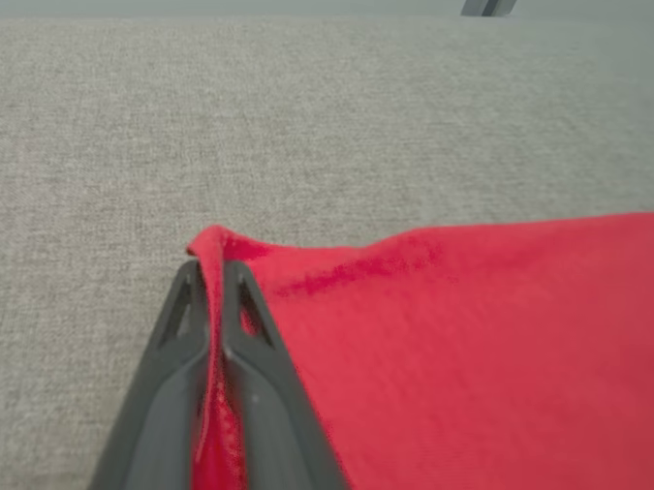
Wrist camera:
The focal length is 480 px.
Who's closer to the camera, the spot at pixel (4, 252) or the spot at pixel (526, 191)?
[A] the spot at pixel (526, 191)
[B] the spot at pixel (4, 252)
B
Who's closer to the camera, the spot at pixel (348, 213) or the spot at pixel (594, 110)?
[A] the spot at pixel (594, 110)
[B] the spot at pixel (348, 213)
B
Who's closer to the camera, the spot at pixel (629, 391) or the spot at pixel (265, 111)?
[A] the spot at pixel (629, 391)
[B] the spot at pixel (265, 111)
A
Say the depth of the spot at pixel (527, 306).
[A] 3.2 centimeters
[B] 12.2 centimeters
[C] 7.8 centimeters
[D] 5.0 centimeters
B
